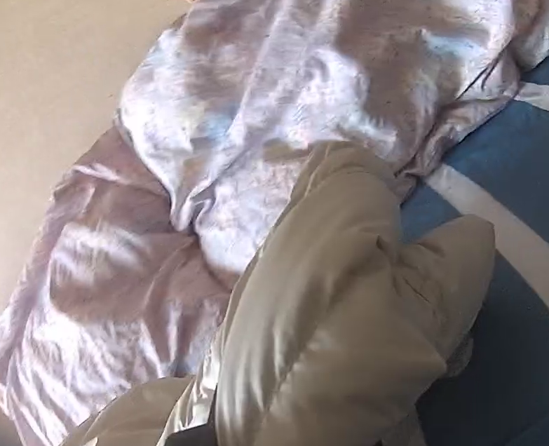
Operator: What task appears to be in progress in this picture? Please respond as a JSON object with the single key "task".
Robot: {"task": "handling or arranging bedding"}
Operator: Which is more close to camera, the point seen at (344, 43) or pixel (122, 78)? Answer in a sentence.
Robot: Between the point seen at (344, 43) and pixel (122, 78), the one closer to the camera is the point seen at (344, 43).
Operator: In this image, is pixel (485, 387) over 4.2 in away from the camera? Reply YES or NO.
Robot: YES
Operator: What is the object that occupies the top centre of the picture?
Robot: A crumpled pale pink duvet
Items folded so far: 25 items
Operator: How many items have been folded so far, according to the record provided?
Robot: 25 items
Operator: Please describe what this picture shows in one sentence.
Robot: The picture shows a crumpled, pale pink patterned duvet beside a blue fabric surface with a white stripe, with a puffy beige padded item in the foreground.
